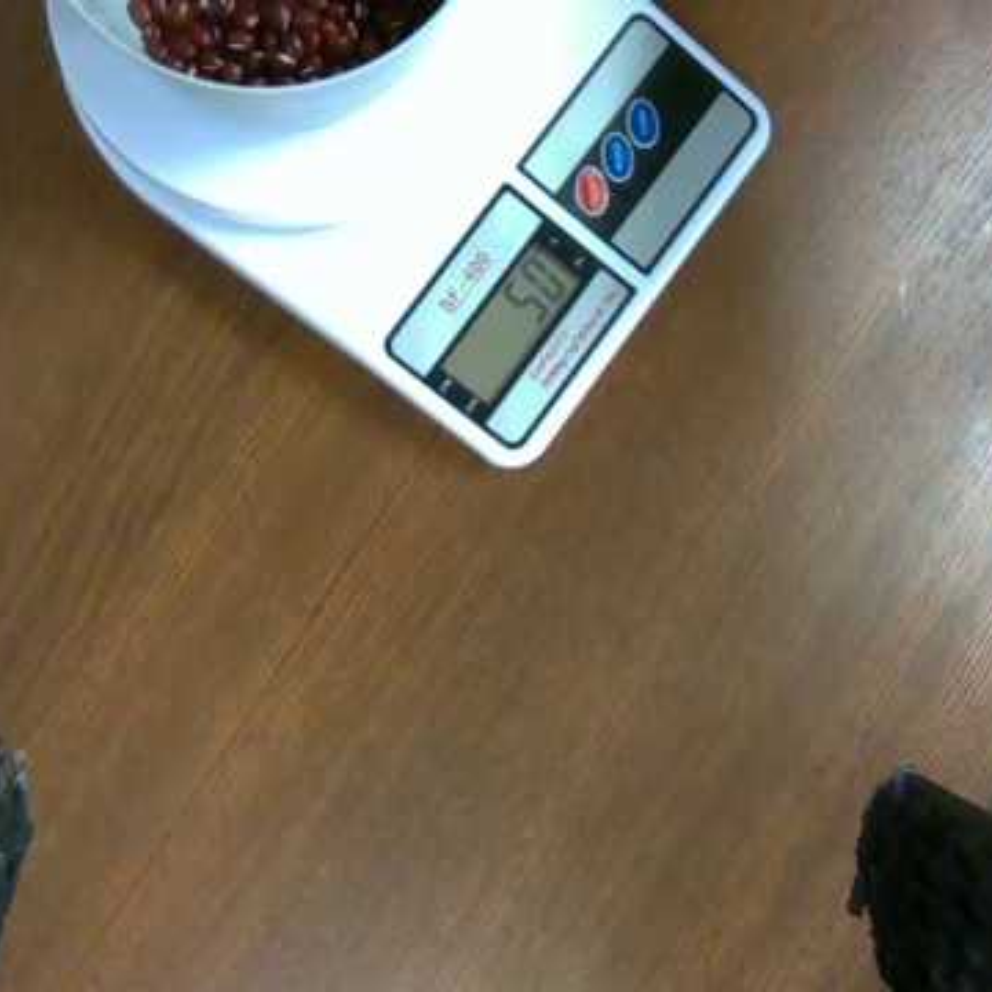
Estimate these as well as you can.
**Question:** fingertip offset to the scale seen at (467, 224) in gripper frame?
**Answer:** Right 0.3cm; up 2.4cm; forward 22.5cm

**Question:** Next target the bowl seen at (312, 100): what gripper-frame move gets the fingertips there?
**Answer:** Left 3.8cm; up 6.3cm; forward 18.7cm

